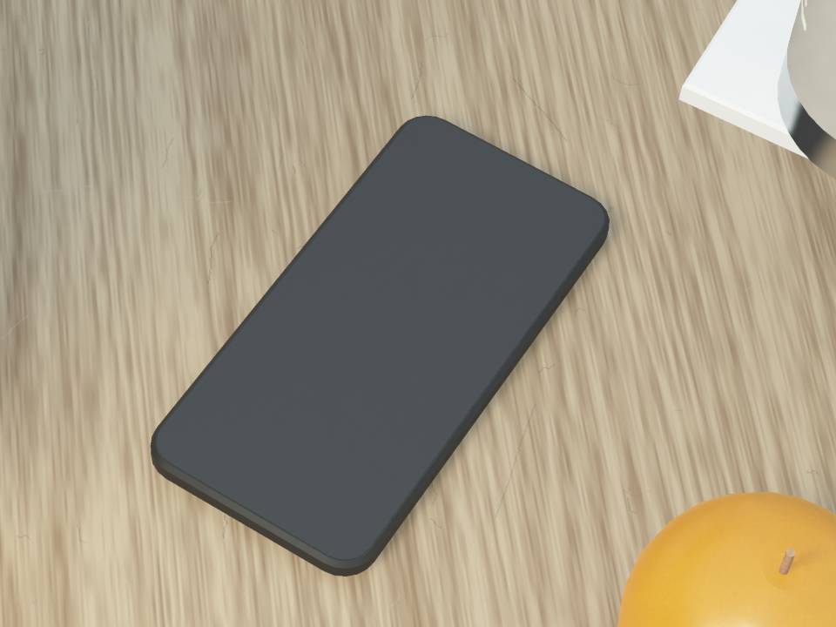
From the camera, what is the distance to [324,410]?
0.76 m

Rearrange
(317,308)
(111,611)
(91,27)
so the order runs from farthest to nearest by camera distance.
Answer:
(91,27) → (317,308) → (111,611)

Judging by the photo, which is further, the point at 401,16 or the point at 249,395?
the point at 401,16

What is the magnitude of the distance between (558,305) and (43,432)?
0.546ft

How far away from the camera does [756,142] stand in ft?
2.76

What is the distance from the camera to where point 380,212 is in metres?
0.81

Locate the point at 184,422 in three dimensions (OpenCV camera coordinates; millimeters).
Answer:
(-70, 33, 757)

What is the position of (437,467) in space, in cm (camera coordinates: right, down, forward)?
(0.6, 4.6, 75.6)

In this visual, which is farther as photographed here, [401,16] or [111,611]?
[401,16]

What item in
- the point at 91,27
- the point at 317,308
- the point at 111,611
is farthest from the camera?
the point at 91,27

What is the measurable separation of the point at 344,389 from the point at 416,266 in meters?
0.05

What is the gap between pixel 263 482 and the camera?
0.75 meters

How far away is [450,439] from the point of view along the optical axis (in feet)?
2.49

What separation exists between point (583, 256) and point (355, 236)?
73mm

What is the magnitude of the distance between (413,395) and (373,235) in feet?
0.20

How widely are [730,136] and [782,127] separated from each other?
0.13 metres

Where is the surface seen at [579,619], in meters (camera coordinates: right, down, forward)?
(0.047, 0.090, 0.738)

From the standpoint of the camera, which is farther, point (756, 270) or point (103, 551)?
point (756, 270)

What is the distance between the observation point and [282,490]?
74.6 centimetres

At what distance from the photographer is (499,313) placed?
78.7cm

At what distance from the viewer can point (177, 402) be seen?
76.2 cm

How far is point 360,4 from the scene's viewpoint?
0.86 metres

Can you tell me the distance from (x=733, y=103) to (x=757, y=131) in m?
0.01
